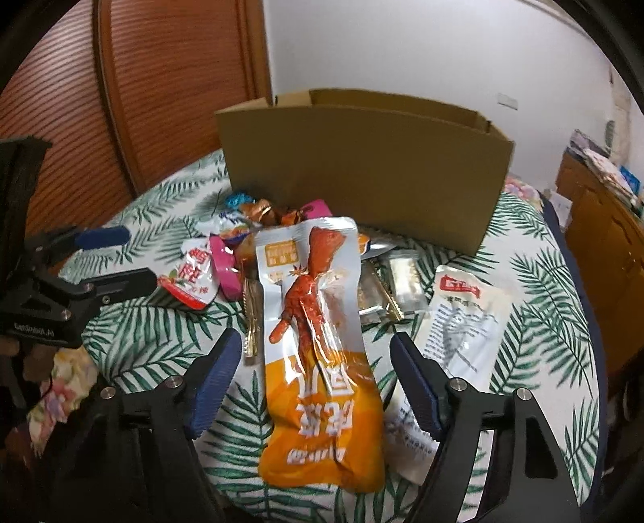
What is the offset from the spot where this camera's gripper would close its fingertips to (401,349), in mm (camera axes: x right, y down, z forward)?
(36, 0, -30)

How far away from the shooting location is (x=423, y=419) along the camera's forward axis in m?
0.07

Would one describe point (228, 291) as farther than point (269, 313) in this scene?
Yes

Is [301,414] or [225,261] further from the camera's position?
[225,261]

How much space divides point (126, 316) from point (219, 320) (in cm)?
10.3

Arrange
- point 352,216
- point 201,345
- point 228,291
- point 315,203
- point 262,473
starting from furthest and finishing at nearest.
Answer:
point 352,216 → point 315,203 → point 228,291 → point 201,345 → point 262,473

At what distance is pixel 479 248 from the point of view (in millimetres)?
204

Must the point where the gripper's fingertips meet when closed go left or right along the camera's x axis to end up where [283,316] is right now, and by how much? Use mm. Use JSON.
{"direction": "left", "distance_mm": 20}

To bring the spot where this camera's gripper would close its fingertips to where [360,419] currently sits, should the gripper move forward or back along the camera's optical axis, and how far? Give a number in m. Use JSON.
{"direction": "back", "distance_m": 0.027}

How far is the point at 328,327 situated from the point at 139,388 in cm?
14.5

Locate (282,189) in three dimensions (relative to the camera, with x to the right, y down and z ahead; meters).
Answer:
(-0.037, -0.089, 0.273)

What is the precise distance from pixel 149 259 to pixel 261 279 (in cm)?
17.4

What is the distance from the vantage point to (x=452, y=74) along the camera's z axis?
1.17 metres

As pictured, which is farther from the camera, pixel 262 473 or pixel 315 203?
pixel 315 203

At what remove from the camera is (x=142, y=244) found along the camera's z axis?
0.26 m

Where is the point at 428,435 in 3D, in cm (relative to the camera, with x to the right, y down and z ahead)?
(5.9, 8.8, 9.8)

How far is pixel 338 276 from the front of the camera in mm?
149

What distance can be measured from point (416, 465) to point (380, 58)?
2.11 m

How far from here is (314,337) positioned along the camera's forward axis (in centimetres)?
13.1

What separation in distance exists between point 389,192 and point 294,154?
10.1 centimetres

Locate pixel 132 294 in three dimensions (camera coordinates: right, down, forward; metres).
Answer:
(-0.112, 0.017, 0.122)

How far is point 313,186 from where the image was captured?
0.823 ft

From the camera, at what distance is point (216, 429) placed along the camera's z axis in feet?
0.39

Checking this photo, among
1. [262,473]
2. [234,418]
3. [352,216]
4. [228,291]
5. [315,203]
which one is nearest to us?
[262,473]

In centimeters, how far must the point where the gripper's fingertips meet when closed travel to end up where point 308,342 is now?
0.8

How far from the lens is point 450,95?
129.4 cm

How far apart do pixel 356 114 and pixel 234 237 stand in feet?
0.50
